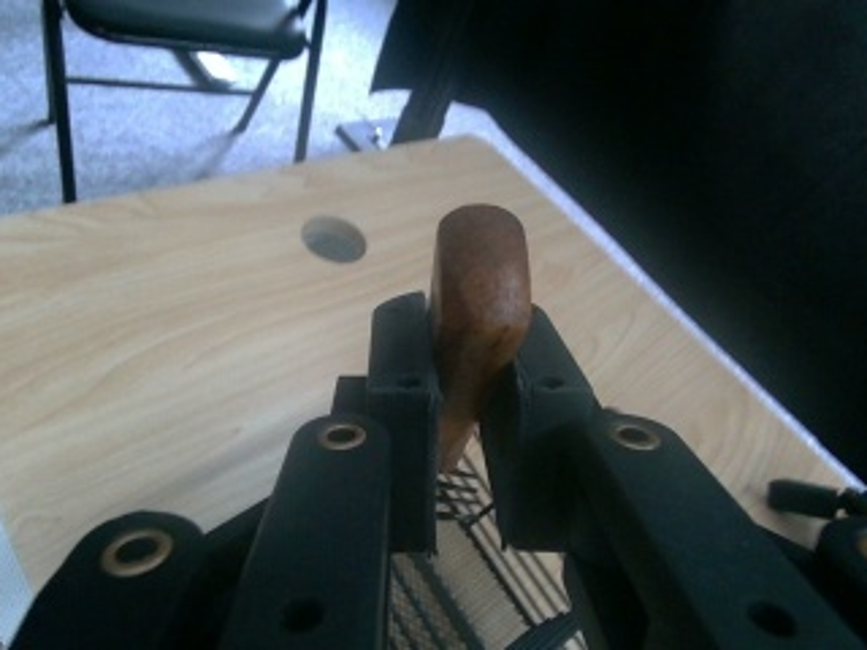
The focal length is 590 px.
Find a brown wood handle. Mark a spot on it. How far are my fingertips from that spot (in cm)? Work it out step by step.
Where the fingertips would meet: pixel (451, 359), depth ~ 11.2 cm
Brown wood handle: pixel (480, 291), depth ~ 8.0 cm
Ahead = object depth - fingertip depth = 8.0 - 11.2 = -3.2 cm
Right of the fingertips ~ 0.1 cm
Down from the fingertips ~ -1.1 cm
Distance = sqrt(ahead**2 + right**2 + down**2) = sqrt((-3.2)**2 + 0.1**2 + (-1.1)**2) = 3.4 cm
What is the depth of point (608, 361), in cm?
45.1
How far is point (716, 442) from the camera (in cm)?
43.6
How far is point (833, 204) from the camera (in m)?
1.071
